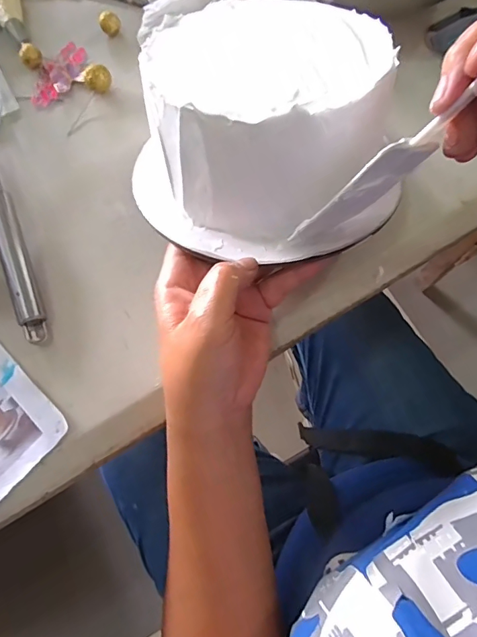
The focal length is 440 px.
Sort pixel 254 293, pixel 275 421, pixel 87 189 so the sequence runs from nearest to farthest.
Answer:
pixel 254 293
pixel 87 189
pixel 275 421

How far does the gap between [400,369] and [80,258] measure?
0.383 metres

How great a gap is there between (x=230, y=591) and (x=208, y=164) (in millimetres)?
259

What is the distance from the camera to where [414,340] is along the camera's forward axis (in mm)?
558

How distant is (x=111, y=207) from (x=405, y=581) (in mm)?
312

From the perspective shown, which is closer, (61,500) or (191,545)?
(191,545)

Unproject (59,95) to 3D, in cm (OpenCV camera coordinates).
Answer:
(-16.0, -20.0, 38.4)

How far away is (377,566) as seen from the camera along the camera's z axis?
233 mm

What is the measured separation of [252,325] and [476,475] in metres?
0.157

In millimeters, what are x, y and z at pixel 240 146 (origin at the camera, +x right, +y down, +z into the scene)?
(1, -91, 224)

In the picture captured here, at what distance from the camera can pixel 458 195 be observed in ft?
1.117

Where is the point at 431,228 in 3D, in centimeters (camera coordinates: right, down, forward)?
(15.5, -7.3, 33.8)

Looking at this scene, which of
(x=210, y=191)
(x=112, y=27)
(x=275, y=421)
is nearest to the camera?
(x=210, y=191)

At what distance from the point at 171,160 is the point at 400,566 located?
257mm

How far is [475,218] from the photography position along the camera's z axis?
1.108 ft

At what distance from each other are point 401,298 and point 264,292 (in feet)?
2.908

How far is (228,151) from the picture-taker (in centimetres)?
22.8

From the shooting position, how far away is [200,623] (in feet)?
0.908

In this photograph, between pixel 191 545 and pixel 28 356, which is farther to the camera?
pixel 28 356

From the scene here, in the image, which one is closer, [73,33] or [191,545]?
[191,545]

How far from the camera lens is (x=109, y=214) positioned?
34.5cm

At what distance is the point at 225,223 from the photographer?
0.275 metres

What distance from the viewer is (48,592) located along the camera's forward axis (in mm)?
1176
